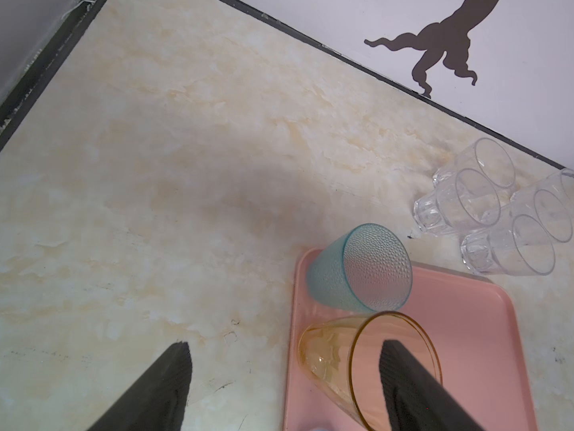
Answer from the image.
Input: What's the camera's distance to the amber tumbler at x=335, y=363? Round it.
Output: 22 centimeters
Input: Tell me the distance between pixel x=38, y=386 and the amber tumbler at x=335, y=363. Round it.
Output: 26 centimeters
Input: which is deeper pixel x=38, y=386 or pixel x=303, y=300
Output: Pixel x=303, y=300
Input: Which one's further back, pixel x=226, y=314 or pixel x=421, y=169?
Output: Pixel x=421, y=169
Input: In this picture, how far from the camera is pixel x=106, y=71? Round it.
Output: 34 centimeters
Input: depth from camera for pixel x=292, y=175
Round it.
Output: 39 centimeters
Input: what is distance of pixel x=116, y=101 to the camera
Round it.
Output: 34 centimeters
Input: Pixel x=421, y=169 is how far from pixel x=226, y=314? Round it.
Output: 41 centimeters
